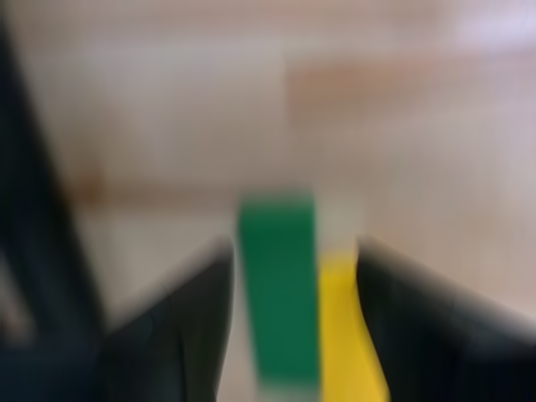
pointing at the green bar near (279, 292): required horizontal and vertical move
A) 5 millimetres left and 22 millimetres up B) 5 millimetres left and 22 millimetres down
B)
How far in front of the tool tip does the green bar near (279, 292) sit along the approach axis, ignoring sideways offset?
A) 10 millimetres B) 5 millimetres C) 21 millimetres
C)
